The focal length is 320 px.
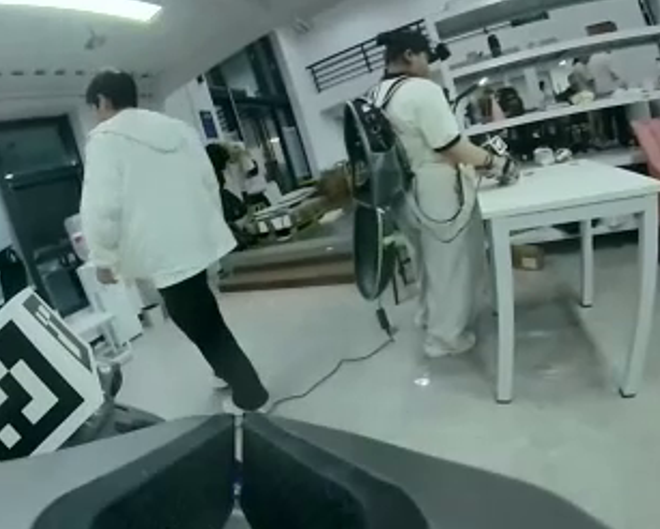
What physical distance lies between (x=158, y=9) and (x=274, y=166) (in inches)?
176.39

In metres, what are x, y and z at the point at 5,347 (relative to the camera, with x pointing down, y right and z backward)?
(0.040, -0.141, -0.097)

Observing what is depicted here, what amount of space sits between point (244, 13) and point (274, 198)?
9.828ft

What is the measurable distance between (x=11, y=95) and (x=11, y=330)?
3.65 meters

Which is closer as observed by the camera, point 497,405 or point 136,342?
point 497,405

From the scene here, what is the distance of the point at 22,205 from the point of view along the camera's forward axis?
229.1cm

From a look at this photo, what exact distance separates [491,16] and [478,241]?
196.4 centimetres

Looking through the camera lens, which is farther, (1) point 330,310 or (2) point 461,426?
(1) point 330,310

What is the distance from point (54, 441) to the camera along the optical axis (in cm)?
10.2

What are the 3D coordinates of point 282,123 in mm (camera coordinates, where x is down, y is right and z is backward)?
(-2974, -898, -6533)

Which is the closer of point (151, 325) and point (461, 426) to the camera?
point (461, 426)

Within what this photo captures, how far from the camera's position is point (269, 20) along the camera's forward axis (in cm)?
292.5

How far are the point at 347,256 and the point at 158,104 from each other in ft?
10.45

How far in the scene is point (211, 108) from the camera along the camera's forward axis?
15.341 feet

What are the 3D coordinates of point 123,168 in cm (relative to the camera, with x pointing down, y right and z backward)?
(-35.0, -72.0, -97.8)

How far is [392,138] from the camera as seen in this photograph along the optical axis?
127.2 centimetres

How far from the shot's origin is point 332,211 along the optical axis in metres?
5.05

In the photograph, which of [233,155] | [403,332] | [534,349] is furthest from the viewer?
[233,155]

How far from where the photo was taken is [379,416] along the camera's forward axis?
1.34m

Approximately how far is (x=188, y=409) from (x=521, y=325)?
183.2 centimetres

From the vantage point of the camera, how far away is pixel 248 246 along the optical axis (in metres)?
4.21

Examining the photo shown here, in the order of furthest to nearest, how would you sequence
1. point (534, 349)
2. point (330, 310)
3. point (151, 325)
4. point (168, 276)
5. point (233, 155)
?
1. point (233, 155)
2. point (151, 325)
3. point (330, 310)
4. point (534, 349)
5. point (168, 276)

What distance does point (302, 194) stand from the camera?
4818mm
